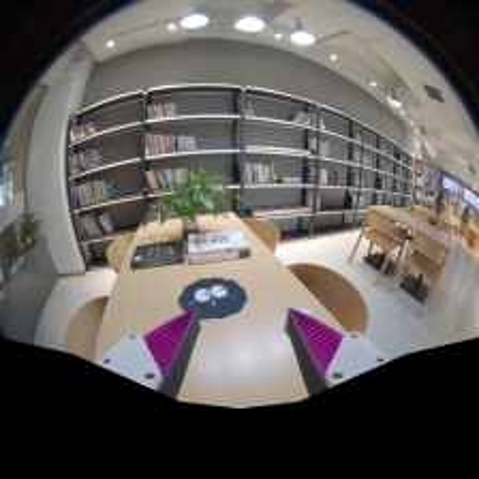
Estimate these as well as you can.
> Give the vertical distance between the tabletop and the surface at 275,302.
0.0 cm
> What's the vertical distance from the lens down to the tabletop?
42.0 cm
